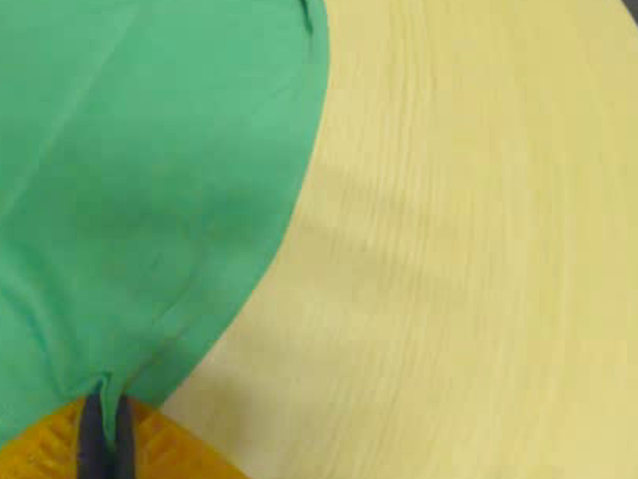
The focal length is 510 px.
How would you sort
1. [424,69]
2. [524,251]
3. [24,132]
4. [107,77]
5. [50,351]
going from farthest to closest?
1. [424,69]
2. [524,251]
3. [107,77]
4. [24,132]
5. [50,351]

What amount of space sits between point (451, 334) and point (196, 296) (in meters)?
0.105

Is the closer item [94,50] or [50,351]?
[50,351]

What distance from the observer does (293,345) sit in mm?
173

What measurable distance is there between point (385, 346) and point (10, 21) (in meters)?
0.231

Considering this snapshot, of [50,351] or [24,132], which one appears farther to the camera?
[24,132]

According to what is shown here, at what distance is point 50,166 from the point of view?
162mm

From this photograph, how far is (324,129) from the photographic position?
216 millimetres

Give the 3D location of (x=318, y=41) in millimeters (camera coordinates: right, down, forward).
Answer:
(6, -111, 238)

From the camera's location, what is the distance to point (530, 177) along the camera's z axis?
25.4cm

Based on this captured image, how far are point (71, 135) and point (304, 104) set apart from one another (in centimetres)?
10.3

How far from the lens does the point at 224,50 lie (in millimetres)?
214

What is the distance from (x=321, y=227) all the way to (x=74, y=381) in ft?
0.360

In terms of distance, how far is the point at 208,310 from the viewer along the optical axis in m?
0.166

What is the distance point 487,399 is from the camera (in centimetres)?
19.4

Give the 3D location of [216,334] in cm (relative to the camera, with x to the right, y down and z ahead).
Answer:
(-3.3, 3.6, 16.4)

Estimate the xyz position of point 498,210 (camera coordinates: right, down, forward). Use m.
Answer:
(0.090, -0.013, 0.234)

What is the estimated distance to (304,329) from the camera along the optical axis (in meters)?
0.177

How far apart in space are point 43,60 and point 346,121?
13.9 centimetres

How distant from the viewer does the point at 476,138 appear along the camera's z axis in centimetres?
25.0

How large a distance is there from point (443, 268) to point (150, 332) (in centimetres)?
12.2

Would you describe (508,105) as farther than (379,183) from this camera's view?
Yes

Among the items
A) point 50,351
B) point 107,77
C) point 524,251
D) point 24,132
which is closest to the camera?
point 50,351
